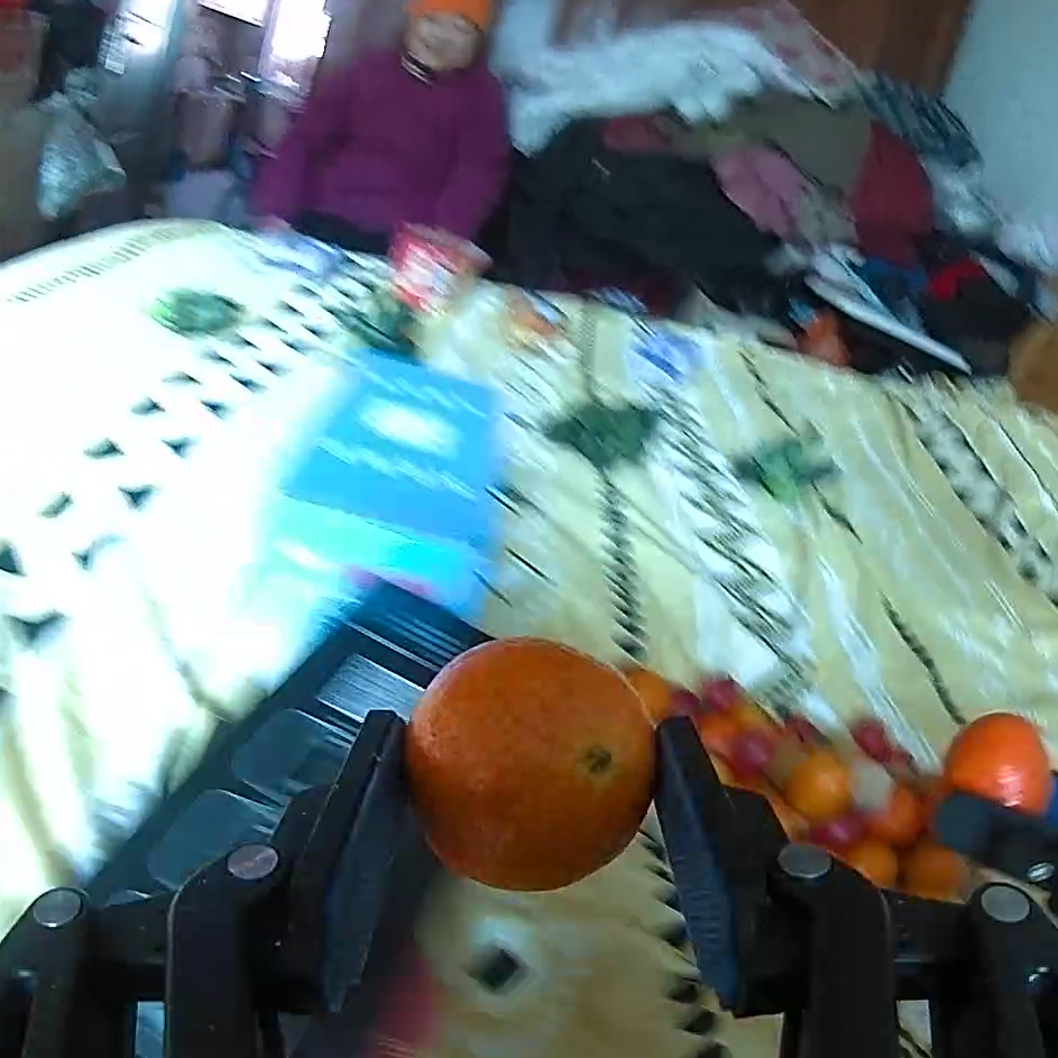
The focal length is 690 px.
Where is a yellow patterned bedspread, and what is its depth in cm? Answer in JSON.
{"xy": [0, 500], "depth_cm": 36.1}
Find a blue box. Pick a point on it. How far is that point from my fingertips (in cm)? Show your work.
Where the fingertips would meet: at (537, 735), depth ≈ 13.1 cm
Blue box: at (393, 470), depth ≈ 26.4 cm
Forward = object depth - fingertip depth = 26.4 - 13.1 = 13.3 cm
Right of the fingertips ≈ -5.6 cm
Down from the fingertips ≈ -6.8 cm
Distance = sqrt(forward^2 + right^2 + down^2) = sqrt(13.3^2 + (-5.6)^2 + (-6.8)^2) = 16.0 cm
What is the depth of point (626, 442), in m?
0.687
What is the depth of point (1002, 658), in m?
0.586
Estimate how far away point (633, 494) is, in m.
0.672
